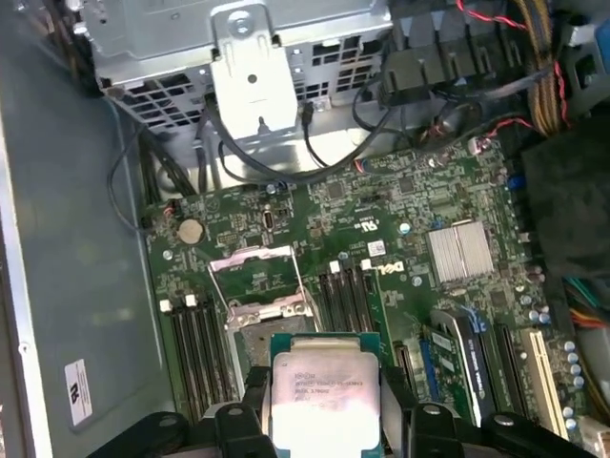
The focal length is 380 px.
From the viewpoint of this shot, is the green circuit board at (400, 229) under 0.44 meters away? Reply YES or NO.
YES
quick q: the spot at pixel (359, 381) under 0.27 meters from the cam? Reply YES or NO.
YES
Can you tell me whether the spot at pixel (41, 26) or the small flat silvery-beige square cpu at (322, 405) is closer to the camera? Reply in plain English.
Should be the small flat silvery-beige square cpu at (322, 405).
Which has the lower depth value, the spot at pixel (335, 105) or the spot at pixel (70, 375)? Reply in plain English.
The spot at pixel (70, 375) is closest.
